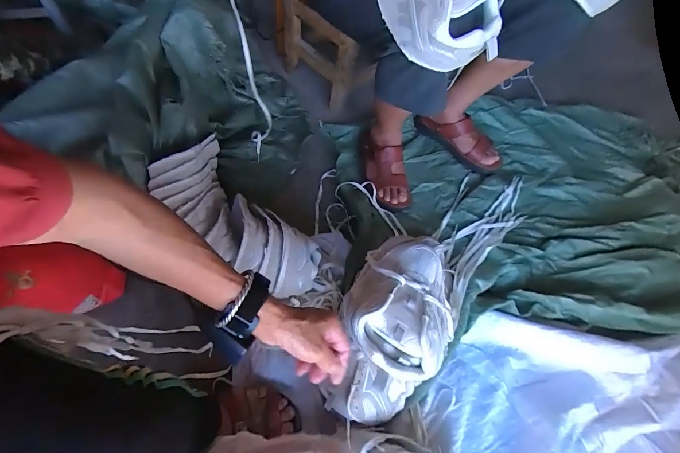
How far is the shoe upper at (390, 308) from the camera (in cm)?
53.4
